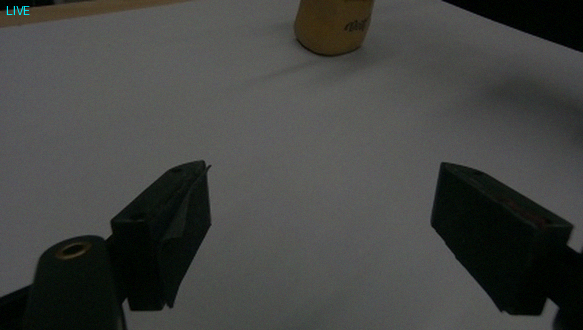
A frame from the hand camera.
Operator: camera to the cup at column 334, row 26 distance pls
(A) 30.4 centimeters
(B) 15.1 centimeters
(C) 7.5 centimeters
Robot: (A) 30.4 centimeters
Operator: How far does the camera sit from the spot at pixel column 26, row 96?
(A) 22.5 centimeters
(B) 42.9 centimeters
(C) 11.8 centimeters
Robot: (A) 22.5 centimeters
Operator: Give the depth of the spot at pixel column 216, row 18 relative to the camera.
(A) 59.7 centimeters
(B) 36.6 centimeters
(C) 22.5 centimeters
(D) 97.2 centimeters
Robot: (B) 36.6 centimeters
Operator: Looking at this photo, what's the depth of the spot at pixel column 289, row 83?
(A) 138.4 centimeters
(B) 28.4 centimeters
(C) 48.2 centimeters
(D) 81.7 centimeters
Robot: (B) 28.4 centimeters
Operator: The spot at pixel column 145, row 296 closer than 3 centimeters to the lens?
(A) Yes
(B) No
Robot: (B) No
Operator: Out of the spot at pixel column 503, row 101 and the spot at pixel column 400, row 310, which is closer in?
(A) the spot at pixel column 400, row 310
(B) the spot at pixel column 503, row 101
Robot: (A) the spot at pixel column 400, row 310
